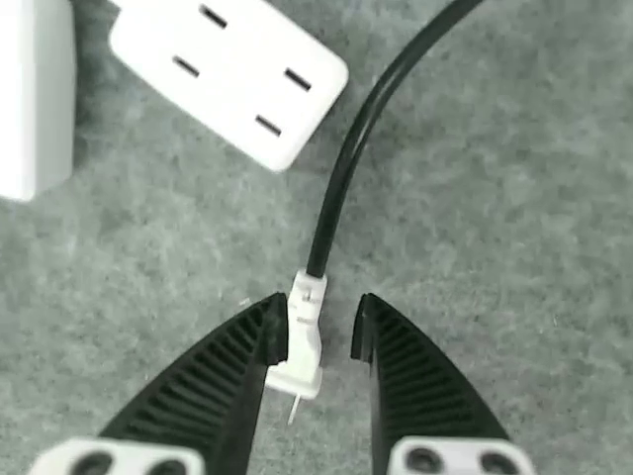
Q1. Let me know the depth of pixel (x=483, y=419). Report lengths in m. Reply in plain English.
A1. Estimated at 0.084 m.

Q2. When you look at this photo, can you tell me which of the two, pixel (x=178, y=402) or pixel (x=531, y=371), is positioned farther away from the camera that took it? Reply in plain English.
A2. Pixel (x=531, y=371), I'd say.

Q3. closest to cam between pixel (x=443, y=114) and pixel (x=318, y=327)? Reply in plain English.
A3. That's pixel (x=443, y=114).

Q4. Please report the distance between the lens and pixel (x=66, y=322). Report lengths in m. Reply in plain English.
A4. Somewhere near 0.146 m.

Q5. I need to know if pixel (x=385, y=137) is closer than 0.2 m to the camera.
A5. yep

